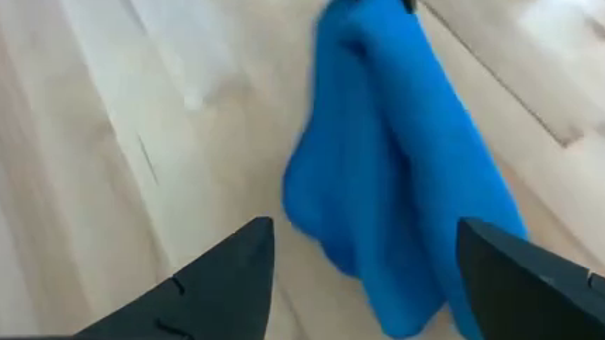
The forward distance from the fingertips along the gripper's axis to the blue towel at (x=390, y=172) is 5.8 centimeters.
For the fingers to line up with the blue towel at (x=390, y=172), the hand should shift 1.0 centimeters right.
